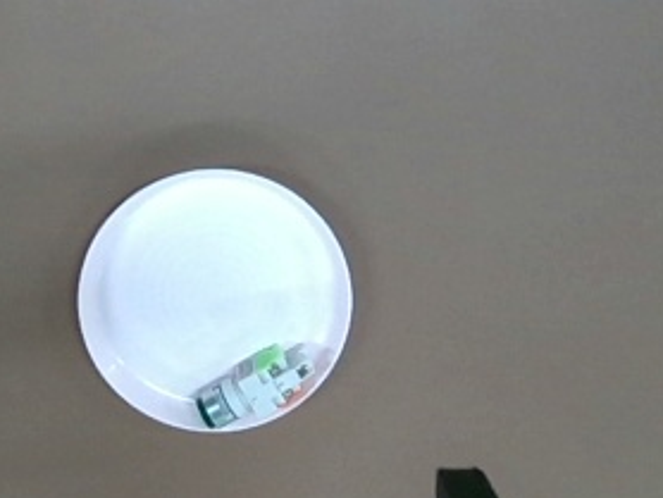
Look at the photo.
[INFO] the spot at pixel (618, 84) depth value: 25.2 inches
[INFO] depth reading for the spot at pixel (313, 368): 25.2 inches
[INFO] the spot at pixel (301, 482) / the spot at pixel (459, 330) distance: 6.2 inches
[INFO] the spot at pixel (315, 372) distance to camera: 25.2 inches
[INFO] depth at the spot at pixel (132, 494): 26.4 inches
